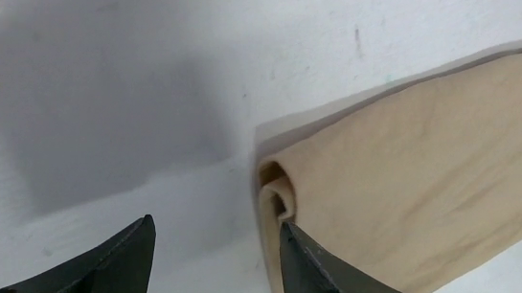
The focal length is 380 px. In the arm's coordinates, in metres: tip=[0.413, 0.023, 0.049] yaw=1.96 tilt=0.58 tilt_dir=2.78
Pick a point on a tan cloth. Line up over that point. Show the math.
Tan cloth: pixel (419, 186)
Spot straight below the gripper: (187, 188)
Error right in the picture ≈ 0.169 m
Error up in the picture ≈ -0.035 m
Picture right, in the arm's axes = (cos(yaw), sin(yaw)) = (cos(1.96), sin(1.96)) = (-0.379, 0.925)
Picture up, in the arm's axes = (-sin(yaw), cos(yaw)) = (-0.925, -0.379)
Move = error right · picture right + error up · picture up = 0.169 · (-0.379, 0.925) + (-0.035) · (-0.925, -0.379) = (-0.032, 0.170) m
Goal = tip + move = (0.413, 0.023) + (-0.032, 0.170) = (0.381, 0.193) m
Length of the move = √((-0.032)² + 0.170²) = 0.173 m
Lined up already (within 0.02 m)? 0.173 ≥ 0.02, so no
